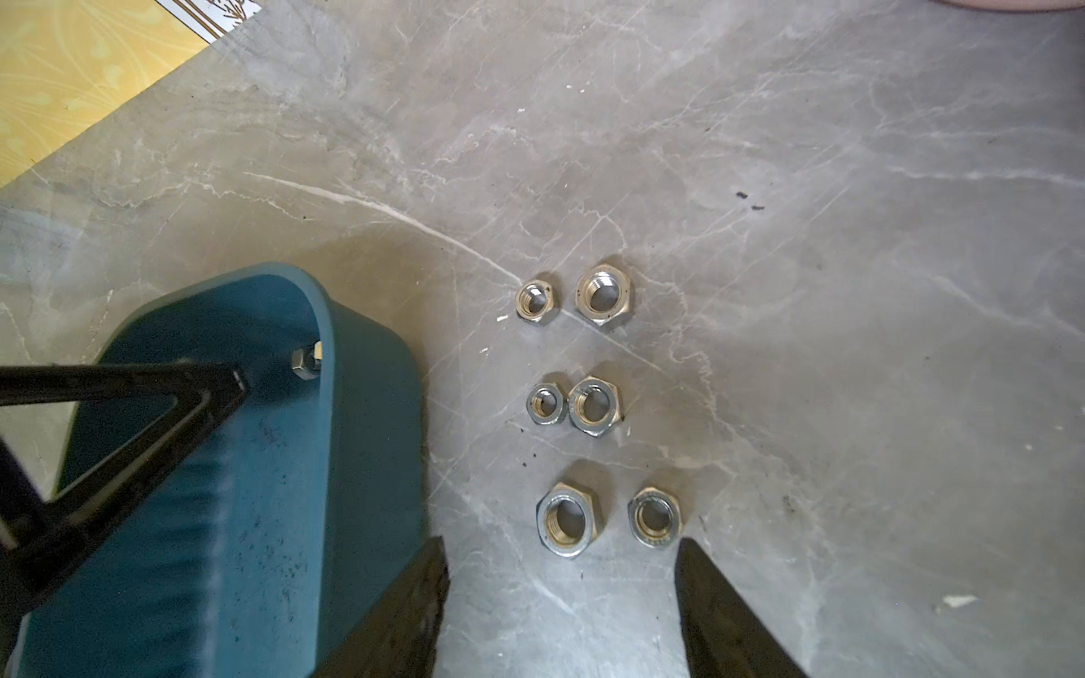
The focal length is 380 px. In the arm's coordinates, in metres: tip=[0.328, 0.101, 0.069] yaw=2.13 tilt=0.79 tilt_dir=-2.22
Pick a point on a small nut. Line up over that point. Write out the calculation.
Small nut: at (653, 507)
Where the gripper would land: (610, 518)
Offset right in the image ~ 0.018 m
Offset up in the image ~ 0.006 m
Image right, in the arm's axes = (cos(yaw), sin(yaw)) = (cos(2.13), sin(2.13)) = (-0.531, 0.848)
Image up, in the arm's axes = (-sin(yaw), cos(yaw)) = (-0.848, -0.531)
Move = offset right * image right + offset up * image up = 0.018 * (-0.531, 0.848) + 0.006 * (-0.848, -0.531) = (-0.015, 0.012) m
Goal = tip + move = (0.328, 0.101) + (-0.015, 0.012) = (0.313, 0.113) m
Length of the move = sqrt((-0.015)**2 + 0.012**2) = 0.019 m
Already lined up (within 0.02 m)? 0.019 < 0.02, so yes
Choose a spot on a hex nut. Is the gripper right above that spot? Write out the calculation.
Hex nut: at (537, 304)
Where the gripper would land: (610, 518)
Offset right in the image ~ -0.032 m
Offset up in the image ~ 0.088 m
Image right, in the arm's axes = (cos(yaw), sin(yaw)) = (cos(2.13), sin(2.13)) = (-0.531, 0.848)
Image up, in the arm's axes = (-sin(yaw), cos(yaw)) = (-0.848, -0.531)
Move = offset right * image right + offset up * image up = -0.032 * (-0.531, 0.848) + 0.088 * (-0.848, -0.531) = (-0.058, -0.074) m
Goal = tip + move = (0.328, 0.101) + (-0.058, -0.074) = (0.270, 0.027) m
Length of the move = sqrt((-0.058)**2 + (-0.074)**2) = 0.094 m
Lined up (within 0.02 m)? 0.094 >= 0.02, so no
